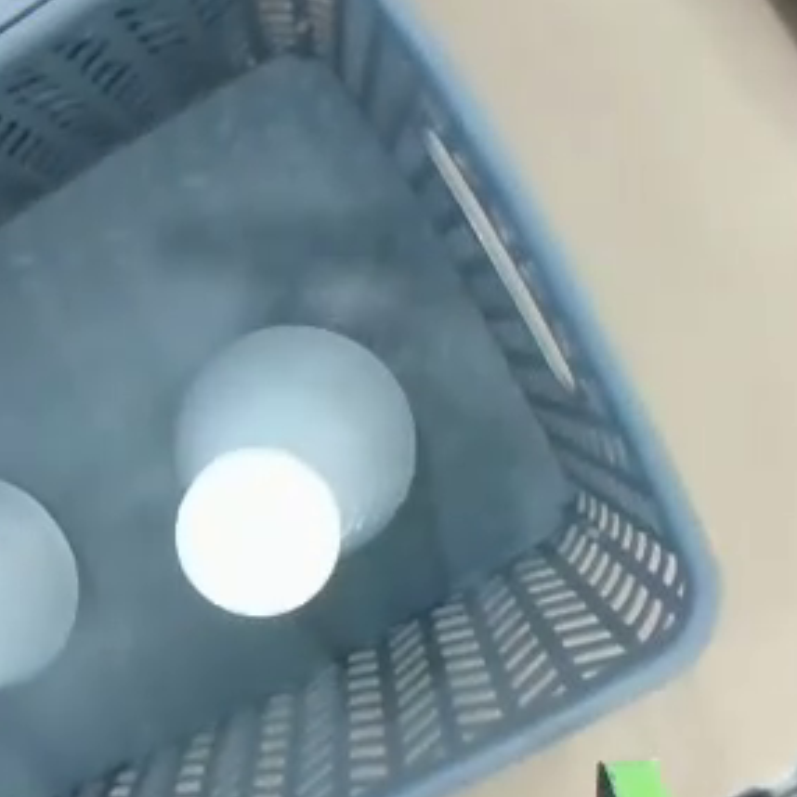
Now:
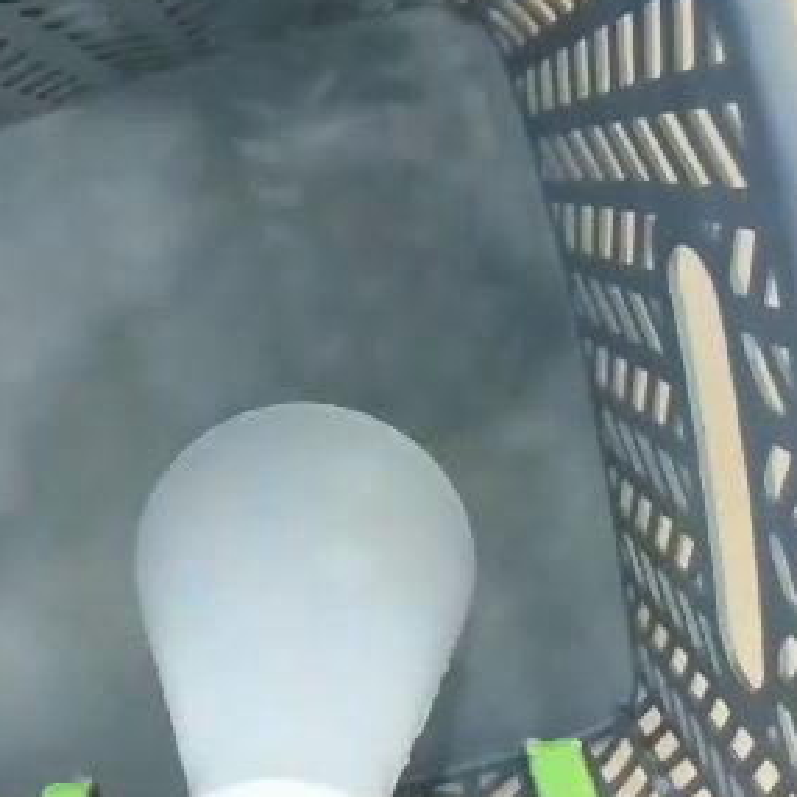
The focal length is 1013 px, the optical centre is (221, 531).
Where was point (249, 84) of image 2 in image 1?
[180, 138]
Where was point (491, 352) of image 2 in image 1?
[385, 267]
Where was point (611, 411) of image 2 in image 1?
[473, 277]
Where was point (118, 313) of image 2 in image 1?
[133, 307]
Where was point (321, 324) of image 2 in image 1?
[267, 279]
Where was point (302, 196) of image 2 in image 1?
[232, 199]
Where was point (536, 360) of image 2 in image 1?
[418, 264]
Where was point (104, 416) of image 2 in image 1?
[139, 379]
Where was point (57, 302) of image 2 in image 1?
[91, 310]
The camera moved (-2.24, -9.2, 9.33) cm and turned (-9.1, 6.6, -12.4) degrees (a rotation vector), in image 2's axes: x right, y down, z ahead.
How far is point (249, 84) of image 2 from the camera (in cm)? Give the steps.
In image 1: (180, 138)
Lens distortion: too large to triangulate
Estimated depth ≈ 22.0 cm
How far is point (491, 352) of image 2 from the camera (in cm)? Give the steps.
In image 1: (385, 267)
Lens distortion: too large to triangulate
Estimated depth ≈ 23.7 cm
